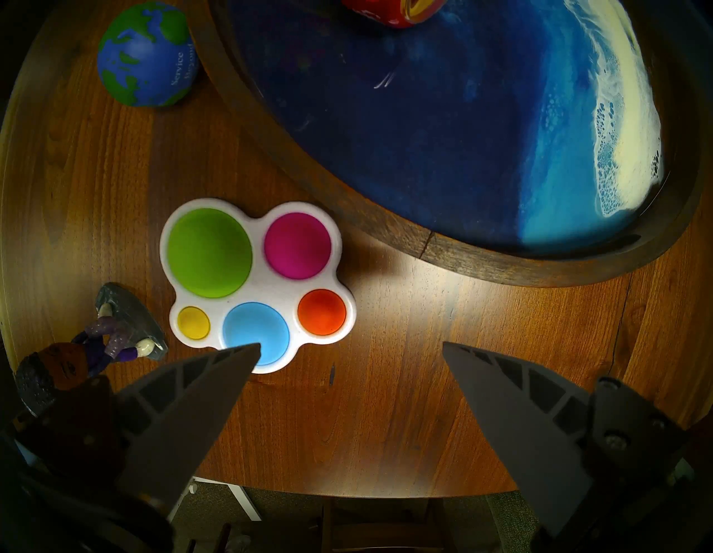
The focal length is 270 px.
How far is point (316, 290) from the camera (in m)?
0.181
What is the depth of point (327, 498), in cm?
89.4
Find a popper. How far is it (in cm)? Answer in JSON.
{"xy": [254, 282], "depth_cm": 17.9}
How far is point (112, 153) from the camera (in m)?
0.165
